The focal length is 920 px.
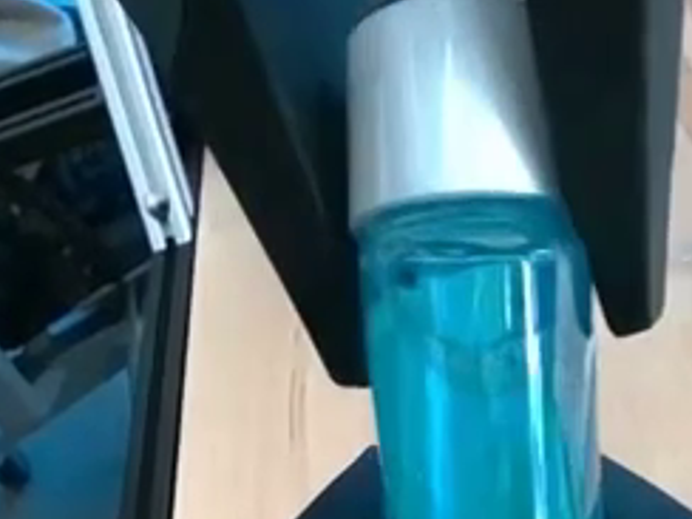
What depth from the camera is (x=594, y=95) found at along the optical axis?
0.261 feet

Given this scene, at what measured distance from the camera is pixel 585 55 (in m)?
0.08

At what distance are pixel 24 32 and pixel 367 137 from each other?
114.6 centimetres

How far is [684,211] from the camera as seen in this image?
0.33 m

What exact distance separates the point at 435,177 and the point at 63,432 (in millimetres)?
1596

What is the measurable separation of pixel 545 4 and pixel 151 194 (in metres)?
0.36

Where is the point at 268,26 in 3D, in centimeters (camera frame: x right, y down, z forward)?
(-0.8, -2.3, 9.3)

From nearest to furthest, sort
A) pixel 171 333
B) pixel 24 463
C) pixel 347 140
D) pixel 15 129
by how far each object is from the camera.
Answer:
pixel 347 140, pixel 171 333, pixel 15 129, pixel 24 463

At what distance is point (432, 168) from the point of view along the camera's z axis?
3.24 inches

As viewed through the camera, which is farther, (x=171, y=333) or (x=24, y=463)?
(x=24, y=463)

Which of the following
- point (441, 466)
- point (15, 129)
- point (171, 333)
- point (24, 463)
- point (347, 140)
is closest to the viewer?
point (441, 466)

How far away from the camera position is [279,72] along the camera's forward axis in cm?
9.2

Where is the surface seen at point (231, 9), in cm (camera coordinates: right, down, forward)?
(-1.1, -2.4, 9.1)

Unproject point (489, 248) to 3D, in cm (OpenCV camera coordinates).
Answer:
(1.3, -0.1, 7.9)

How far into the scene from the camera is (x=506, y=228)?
0.262ft

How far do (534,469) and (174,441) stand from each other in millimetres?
288

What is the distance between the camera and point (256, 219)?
0.10 m

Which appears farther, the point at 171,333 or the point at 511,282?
the point at 171,333

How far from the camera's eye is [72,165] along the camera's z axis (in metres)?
1.04

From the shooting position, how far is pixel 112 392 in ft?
5.20

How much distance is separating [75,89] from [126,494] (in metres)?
0.27

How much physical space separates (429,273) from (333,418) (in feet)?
0.82

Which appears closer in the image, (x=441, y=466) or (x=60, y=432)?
(x=441, y=466)
